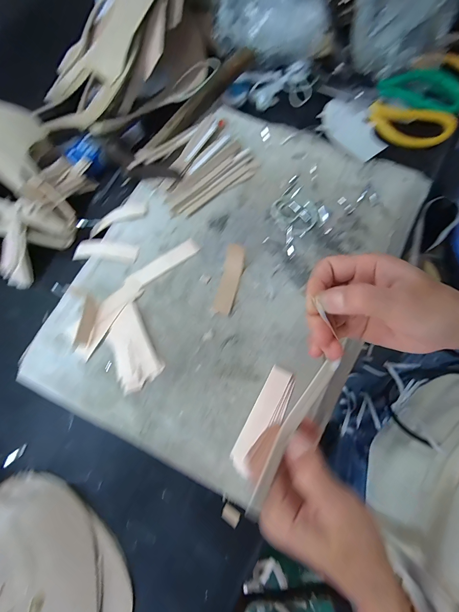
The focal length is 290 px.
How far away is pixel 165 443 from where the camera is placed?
0.27m

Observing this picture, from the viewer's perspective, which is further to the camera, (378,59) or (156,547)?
(378,59)

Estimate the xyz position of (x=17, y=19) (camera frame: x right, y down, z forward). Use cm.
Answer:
(-29.9, -40.4, 40.6)

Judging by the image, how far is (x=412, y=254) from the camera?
1.293 ft

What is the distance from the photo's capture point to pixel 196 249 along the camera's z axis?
0.33 m

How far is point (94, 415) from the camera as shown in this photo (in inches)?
11.31

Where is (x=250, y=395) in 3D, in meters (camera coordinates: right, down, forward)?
(0.020, 0.088, 0.283)

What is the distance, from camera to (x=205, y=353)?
0.30 m

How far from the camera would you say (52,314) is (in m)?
0.31

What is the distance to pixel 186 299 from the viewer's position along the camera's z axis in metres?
0.32

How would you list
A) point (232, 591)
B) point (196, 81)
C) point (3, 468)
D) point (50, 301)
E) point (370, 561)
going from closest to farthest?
1. point (370, 561)
2. point (232, 591)
3. point (3, 468)
4. point (50, 301)
5. point (196, 81)

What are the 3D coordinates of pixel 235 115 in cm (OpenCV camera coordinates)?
(0.8, -24.9, 37.7)

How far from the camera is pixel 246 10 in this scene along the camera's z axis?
36.3 centimetres

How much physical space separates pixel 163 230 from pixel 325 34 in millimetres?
325

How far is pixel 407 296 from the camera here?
18.6 cm

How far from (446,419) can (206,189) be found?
1.187 ft

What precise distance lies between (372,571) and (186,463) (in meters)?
0.16

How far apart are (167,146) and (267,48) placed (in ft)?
0.62

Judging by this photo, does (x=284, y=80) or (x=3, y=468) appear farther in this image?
(x=284, y=80)

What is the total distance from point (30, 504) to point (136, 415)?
0.437ft

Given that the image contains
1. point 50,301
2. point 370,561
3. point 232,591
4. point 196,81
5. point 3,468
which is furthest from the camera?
point 196,81

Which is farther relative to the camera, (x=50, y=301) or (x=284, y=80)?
(x=284, y=80)

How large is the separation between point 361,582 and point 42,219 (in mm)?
429
